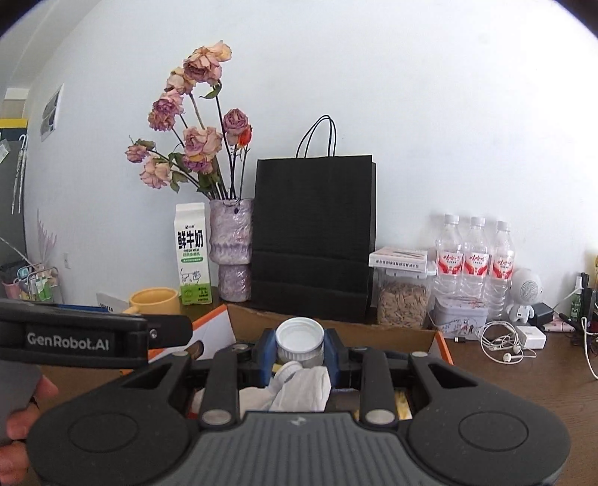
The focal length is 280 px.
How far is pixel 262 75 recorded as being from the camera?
0.597 m

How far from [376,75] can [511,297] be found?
585mm

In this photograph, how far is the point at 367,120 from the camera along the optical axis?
0.548 meters

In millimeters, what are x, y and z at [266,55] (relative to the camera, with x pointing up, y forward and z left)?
(576, 577, 90)

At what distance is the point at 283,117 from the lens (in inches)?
23.97

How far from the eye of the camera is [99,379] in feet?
0.991

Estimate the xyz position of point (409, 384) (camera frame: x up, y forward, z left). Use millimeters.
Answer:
(-38, 83, -37)

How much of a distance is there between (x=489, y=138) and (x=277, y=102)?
51.3 centimetres

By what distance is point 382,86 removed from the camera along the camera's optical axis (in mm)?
513

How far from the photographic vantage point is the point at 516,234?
481 mm

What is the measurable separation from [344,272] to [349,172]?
18.9 centimetres

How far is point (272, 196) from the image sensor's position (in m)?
0.557

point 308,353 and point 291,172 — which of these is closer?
point 308,353

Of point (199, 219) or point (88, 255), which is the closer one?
point (199, 219)

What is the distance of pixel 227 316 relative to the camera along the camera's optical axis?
0.427 metres

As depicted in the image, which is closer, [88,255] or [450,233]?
[450,233]

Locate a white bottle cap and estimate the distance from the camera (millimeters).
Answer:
(300,338), 126 millimeters

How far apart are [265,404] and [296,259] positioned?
1.112ft
